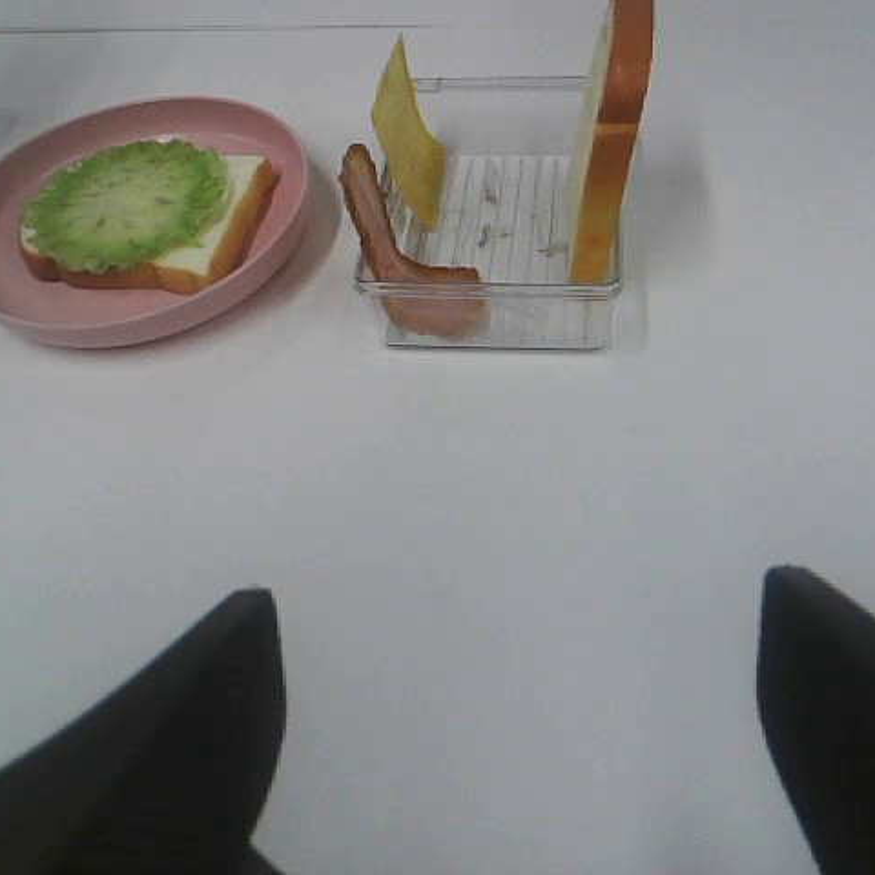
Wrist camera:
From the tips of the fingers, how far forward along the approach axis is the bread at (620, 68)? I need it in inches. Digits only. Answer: 13.4
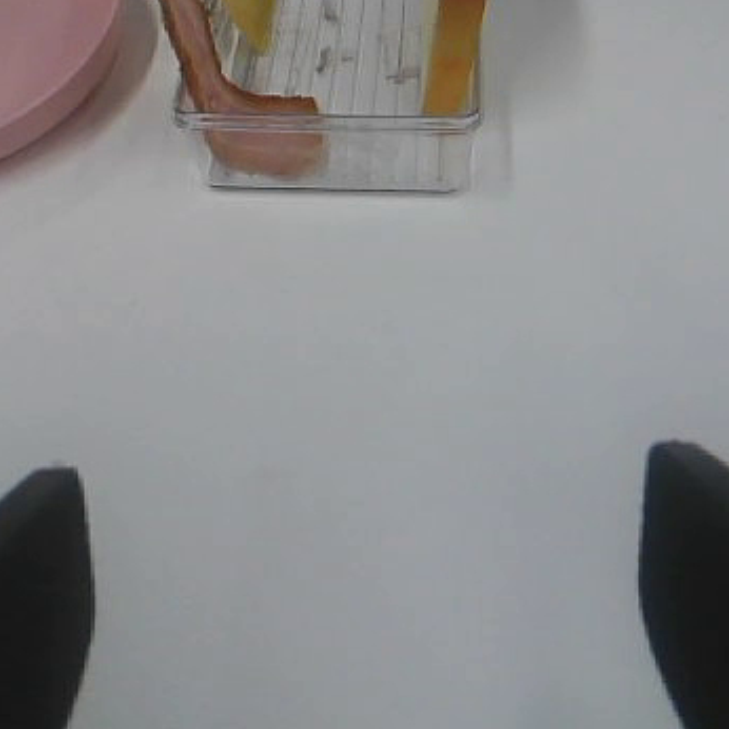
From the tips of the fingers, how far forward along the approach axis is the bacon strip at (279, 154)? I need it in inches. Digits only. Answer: 14.0
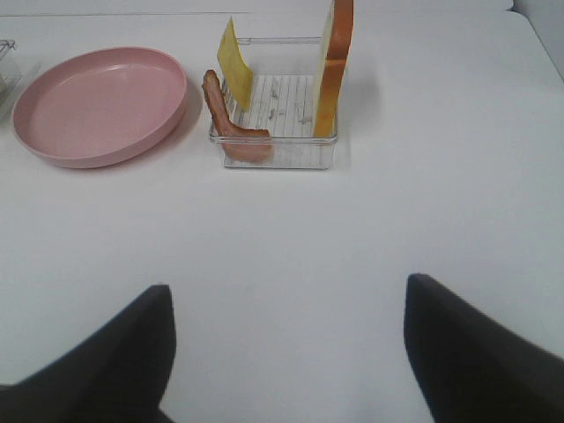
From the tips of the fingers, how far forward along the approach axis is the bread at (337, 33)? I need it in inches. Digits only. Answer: 13.4
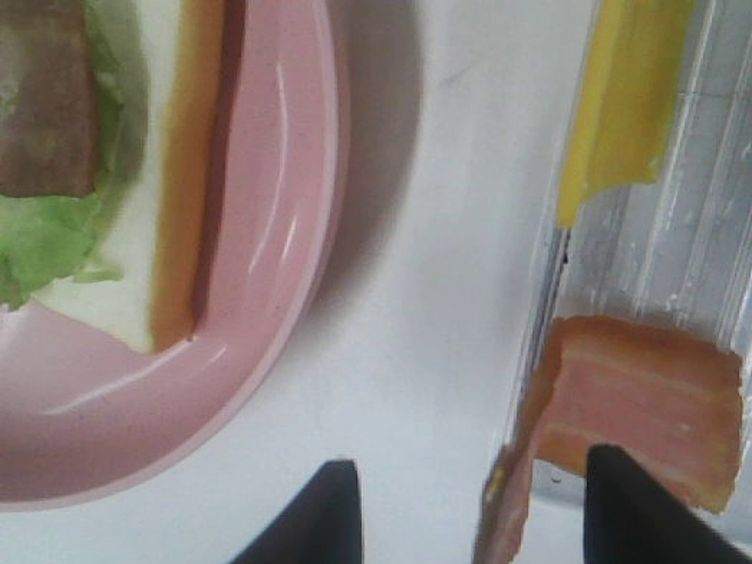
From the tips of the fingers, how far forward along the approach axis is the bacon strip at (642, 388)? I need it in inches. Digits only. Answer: 2.6
